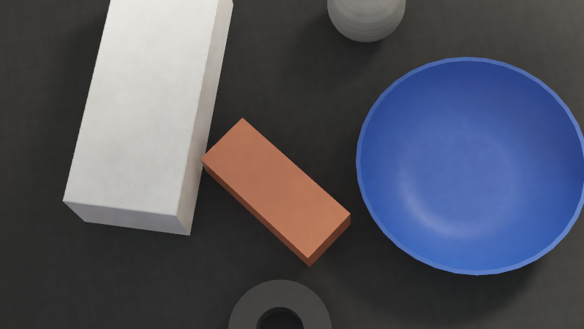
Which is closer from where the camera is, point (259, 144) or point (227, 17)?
point (259, 144)

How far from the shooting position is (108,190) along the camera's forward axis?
0.586 metres

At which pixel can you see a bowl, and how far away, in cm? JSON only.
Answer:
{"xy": [472, 165], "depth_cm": 62.9}

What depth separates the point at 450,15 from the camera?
0.672 m

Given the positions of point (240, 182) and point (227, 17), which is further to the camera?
point (227, 17)

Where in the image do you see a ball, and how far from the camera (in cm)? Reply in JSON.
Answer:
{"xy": [366, 5], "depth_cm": 62.0}

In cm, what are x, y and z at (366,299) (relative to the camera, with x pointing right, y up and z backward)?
(5.1, -9.2, -60.7)

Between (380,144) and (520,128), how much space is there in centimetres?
10.0

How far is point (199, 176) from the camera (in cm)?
63.7

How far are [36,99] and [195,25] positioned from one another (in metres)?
0.143

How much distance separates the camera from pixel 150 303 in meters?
0.615

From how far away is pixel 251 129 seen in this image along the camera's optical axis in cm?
62.2

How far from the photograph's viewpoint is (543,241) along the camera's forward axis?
1.923ft

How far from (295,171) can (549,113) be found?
180mm

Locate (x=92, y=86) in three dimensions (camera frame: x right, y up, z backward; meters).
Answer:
(-0.138, 0.054, -0.611)

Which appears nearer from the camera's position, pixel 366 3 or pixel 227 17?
pixel 366 3

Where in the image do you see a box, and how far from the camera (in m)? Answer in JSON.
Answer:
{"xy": [151, 101], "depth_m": 0.605}

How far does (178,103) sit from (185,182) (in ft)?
0.178

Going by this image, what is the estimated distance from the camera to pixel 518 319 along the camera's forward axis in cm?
59.7

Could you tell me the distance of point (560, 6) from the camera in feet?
2.194

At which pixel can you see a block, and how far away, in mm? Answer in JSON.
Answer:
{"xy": [276, 192], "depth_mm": 606}
